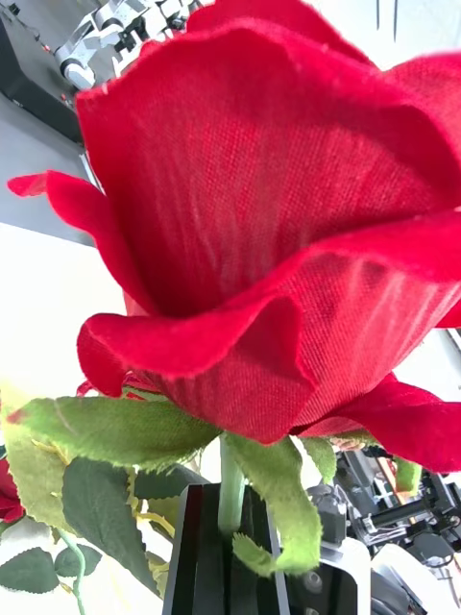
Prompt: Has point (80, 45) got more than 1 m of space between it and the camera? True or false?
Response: true

